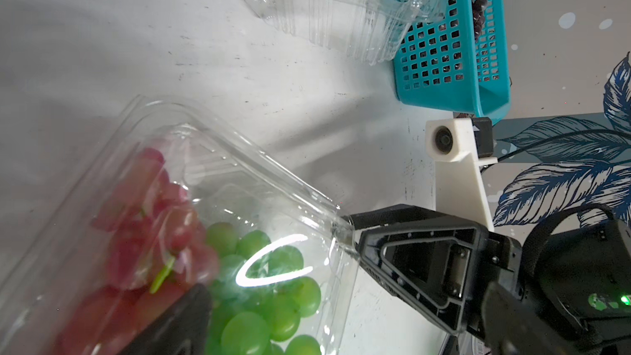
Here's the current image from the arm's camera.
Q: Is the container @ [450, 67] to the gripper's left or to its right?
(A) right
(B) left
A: A
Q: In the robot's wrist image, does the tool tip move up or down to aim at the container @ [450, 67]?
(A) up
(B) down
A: A
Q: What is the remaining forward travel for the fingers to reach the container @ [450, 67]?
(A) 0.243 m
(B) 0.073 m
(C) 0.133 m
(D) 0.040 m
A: A
